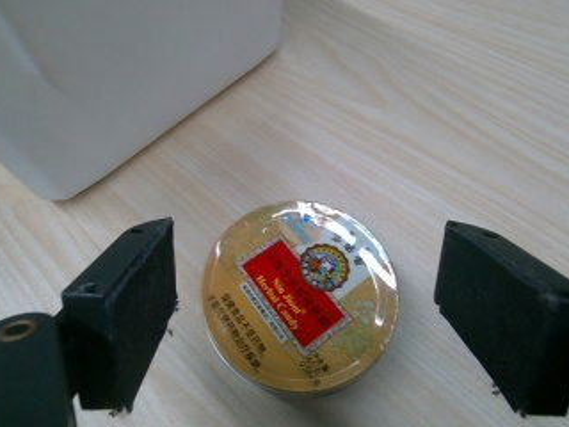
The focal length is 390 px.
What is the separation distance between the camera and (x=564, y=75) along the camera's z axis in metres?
0.23

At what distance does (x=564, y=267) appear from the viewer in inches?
6.68

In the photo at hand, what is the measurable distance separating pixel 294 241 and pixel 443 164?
0.10 metres

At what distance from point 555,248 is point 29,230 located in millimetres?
236

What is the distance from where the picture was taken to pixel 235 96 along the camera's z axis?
213mm

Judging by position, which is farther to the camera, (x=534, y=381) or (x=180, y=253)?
(x=180, y=253)

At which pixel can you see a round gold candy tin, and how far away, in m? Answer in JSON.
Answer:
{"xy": [299, 294], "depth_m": 0.134}

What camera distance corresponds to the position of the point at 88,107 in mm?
149

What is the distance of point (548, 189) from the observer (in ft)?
0.62

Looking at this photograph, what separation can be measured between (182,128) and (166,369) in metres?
0.12

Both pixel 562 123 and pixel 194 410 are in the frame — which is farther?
pixel 562 123

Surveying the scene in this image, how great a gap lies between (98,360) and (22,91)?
10.6 cm

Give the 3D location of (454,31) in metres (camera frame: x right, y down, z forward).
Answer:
(0.106, -0.114, 0.244)

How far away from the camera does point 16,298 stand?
0.16 meters

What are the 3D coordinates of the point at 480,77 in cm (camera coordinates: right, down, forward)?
(11.2, -7.8, 22.4)

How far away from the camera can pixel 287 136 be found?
0.657 ft

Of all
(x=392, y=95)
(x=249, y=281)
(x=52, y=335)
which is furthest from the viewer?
(x=392, y=95)

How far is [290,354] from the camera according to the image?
124 millimetres
